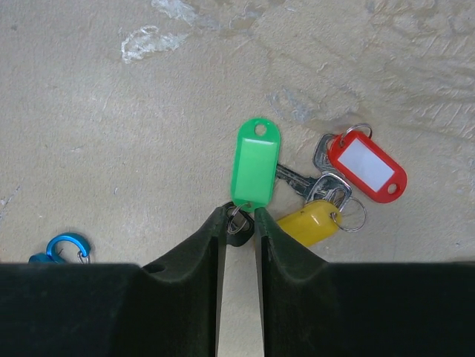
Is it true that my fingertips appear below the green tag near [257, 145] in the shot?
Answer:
yes
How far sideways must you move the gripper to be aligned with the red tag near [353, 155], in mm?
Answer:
right 58
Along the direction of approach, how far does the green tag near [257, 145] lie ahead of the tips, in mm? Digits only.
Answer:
27
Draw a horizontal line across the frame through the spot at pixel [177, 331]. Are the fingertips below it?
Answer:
no
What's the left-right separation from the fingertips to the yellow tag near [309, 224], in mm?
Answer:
right 37
